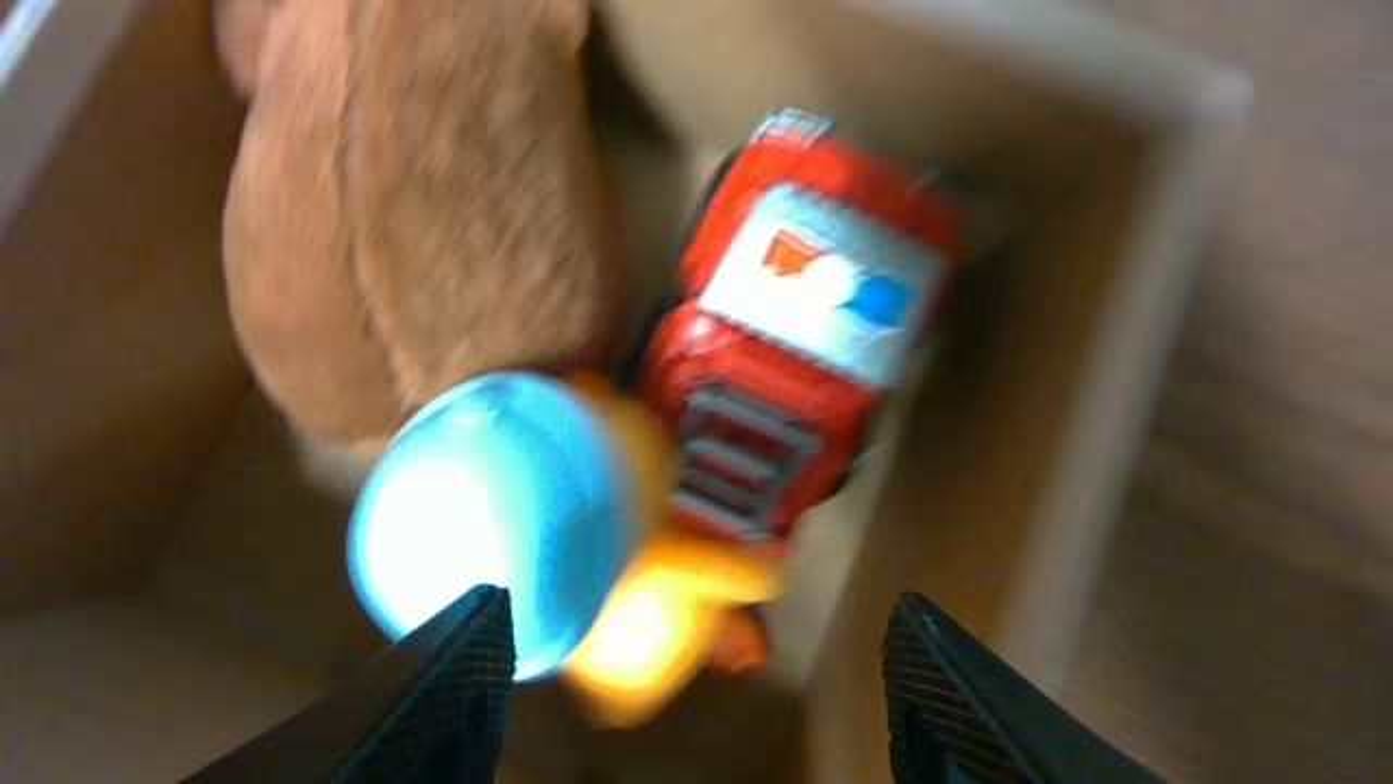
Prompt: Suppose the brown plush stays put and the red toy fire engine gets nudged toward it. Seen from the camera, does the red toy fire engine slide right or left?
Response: left

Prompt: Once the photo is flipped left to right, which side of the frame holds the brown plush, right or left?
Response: right

